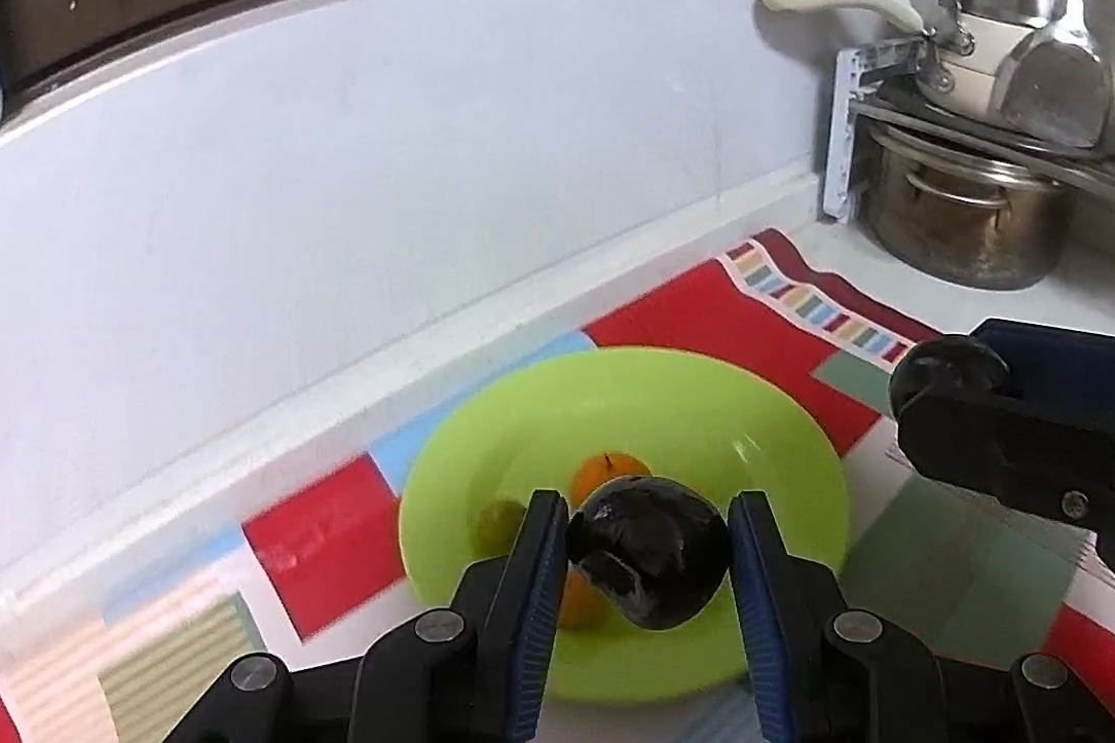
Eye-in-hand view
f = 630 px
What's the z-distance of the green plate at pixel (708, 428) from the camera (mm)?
Along the camera's viewing axis, the green plate at pixel (708, 428) is 339 millimeters out.
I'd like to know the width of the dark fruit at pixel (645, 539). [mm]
The dark fruit at pixel (645, 539) has a width of 29 millimeters.
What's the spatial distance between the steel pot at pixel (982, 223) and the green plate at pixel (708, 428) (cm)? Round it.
Measured in 3D, the distance from the steel pot at pixel (982, 223) to the green plate at pixel (708, 428) is 28 centimeters.
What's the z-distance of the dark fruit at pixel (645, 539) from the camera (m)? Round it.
Measured from the camera, the dark fruit at pixel (645, 539) is 0.11 meters away.
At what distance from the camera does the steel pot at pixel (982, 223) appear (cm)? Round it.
From where the picture was taken, the steel pot at pixel (982, 223) is about 43 centimeters away.
